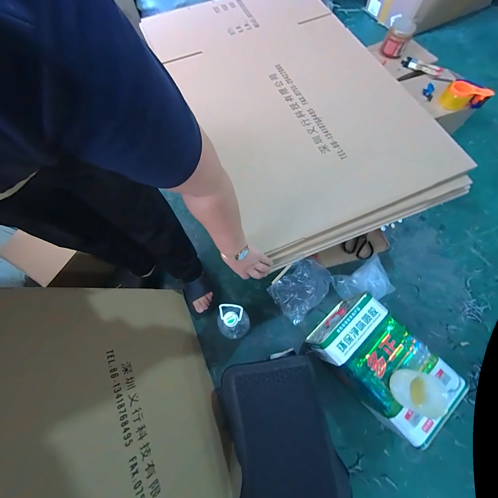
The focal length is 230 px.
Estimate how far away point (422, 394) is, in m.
0.537
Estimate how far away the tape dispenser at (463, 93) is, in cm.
90.4
